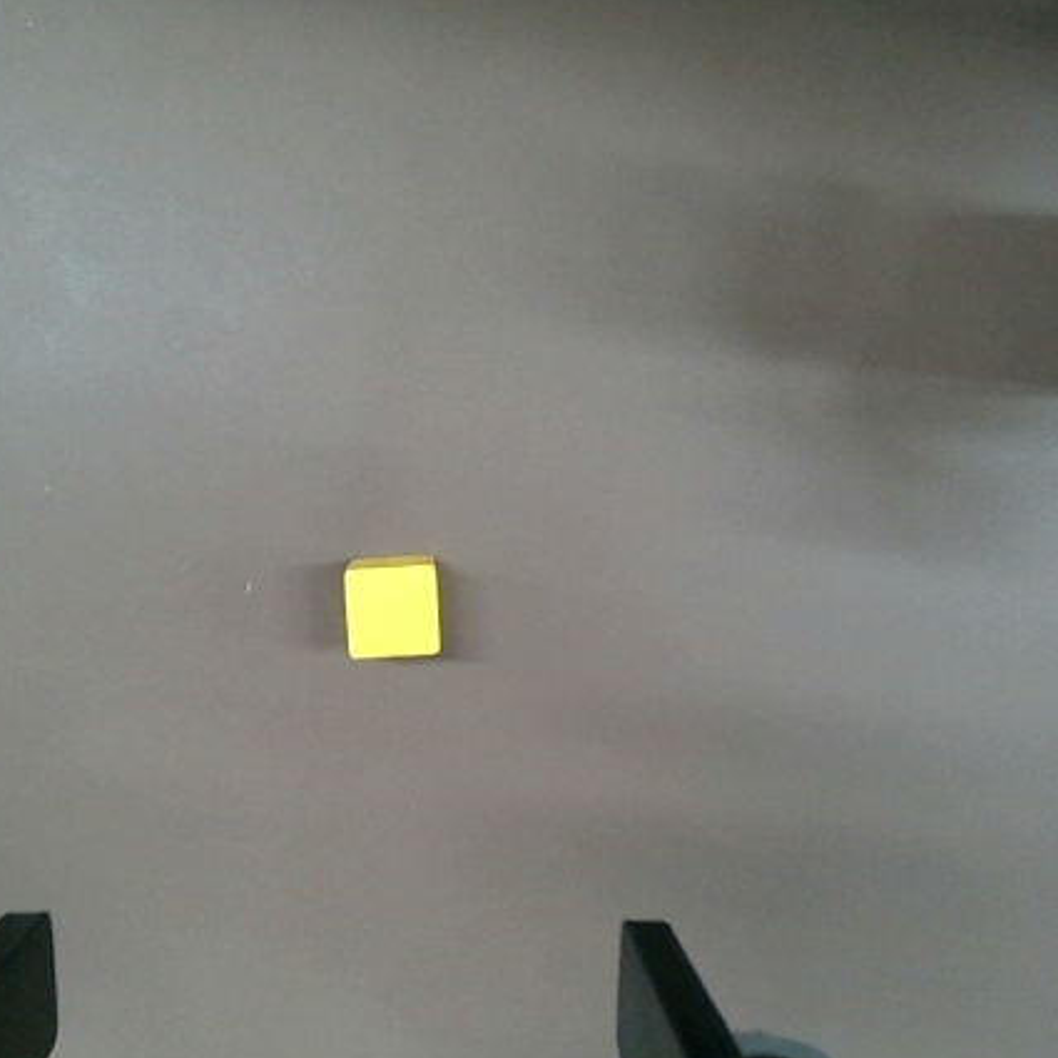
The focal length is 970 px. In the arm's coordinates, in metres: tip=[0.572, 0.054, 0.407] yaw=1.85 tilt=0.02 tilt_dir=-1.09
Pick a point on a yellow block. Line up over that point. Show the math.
Yellow block: at (389, 591)
Spot straight below the gripper: (397, 624)
Gap right in the image ≈ -0.004 m
Gap up in the image ≈ 0.019 m
Image right, in the arm's axes = (cos(yaw), sin(yaw)) = (cos(1.85), sin(1.85)) = (-0.276, 0.961)
Image up, in the arm's axes = (-sin(yaw), cos(yaw)) = (-0.961, -0.276)
Move = gap right × image right + gap up × image up = -0.004 × (-0.276, 0.961) + 0.019 × (-0.961, -0.276) = (-0.017, -0.009) m
Goal = tip + move = (0.572, 0.054) + (-0.017, -0.009) = (0.555, 0.045) m
Distance to move = √((-0.017)² + (-0.009)²) = 0.019 m
Already lined up (within 0.02 m)? 0.019 < 0.02, so yes
